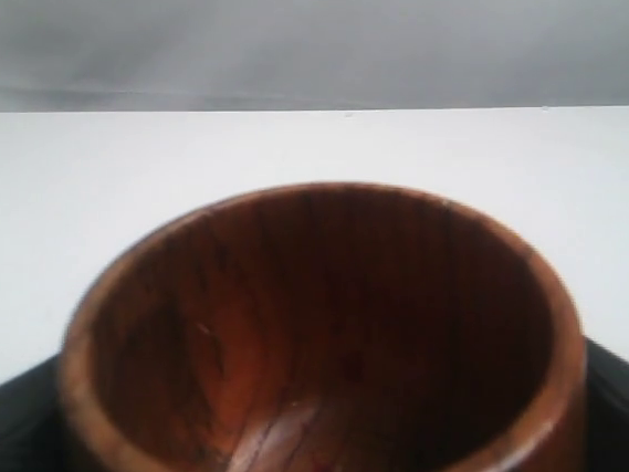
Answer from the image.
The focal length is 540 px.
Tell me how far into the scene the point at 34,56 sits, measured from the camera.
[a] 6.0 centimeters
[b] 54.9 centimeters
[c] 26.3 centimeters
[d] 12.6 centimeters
b

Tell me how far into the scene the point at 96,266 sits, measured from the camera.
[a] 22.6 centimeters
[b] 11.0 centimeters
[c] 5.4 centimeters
a

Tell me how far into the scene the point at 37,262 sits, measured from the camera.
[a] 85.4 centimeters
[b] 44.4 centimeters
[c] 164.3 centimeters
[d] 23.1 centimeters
d

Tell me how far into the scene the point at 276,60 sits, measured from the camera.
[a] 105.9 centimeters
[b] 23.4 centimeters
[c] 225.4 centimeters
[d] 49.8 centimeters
d

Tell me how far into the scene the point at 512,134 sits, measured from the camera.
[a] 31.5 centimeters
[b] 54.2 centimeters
a

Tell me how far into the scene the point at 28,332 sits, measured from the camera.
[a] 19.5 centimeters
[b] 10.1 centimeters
a

